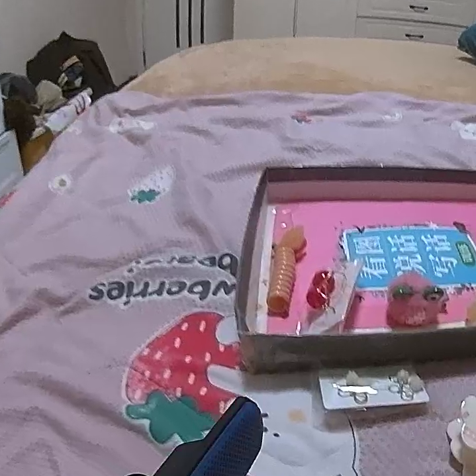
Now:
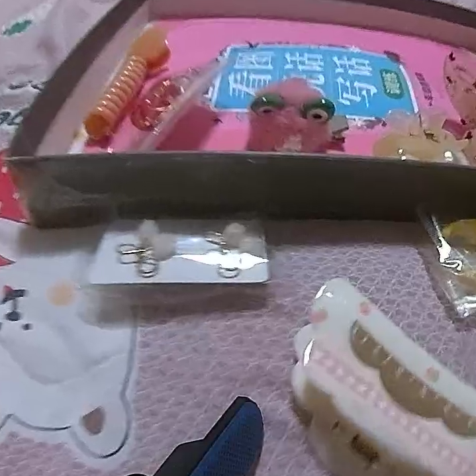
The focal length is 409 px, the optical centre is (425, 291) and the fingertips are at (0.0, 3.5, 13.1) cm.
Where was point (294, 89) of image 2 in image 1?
[415, 280]
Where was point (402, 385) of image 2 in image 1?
out of view
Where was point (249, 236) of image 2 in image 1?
[411, 376]
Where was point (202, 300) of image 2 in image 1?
[391, 413]
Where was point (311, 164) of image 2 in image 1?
[441, 334]
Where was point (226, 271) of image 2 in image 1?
[406, 397]
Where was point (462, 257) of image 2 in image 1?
out of view
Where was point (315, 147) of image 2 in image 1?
[433, 316]
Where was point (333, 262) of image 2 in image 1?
[458, 385]
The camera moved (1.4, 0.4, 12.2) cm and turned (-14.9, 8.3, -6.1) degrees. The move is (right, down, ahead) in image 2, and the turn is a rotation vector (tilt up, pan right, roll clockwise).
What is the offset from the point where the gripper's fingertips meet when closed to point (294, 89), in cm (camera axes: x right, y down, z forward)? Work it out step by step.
In image 1: (415, 280)
Lens distortion: too large to triangulate
Depth by eye ≈ 15.9 cm
Right of the camera ≈ -5.8 cm
Down from the camera ≈ -9.0 cm
Offset = (right, down, depth) − fingertips = (-5.8, -9.0, 15.9) − (0.0, 3.5, 13.1) = (-5.8, -12.5, 2.8) cm
Would the fingertips close on that exact spot? no
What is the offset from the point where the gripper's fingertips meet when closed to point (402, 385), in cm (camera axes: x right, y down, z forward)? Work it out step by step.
In image 1: out of view, so can't triangulate
Depth by eye ≈ 11.1 cm
Right of the camera = (x − centre x) × depth / focal length = (402 − 425) × 11.1 / 409 = -0.6 cm
Down from the camera = (y − centre y) × depth / focal length = (385 − 291) × 11.1 / 409 = 2.6 cm
Offset = (right, down, depth) − fingertips = (-0.6, 2.6, 11.1) − (0.0, 3.5, 13.1) = (-0.6, -0.9, -2.0) cm
Would the fingertips close on that exact spot? maybe
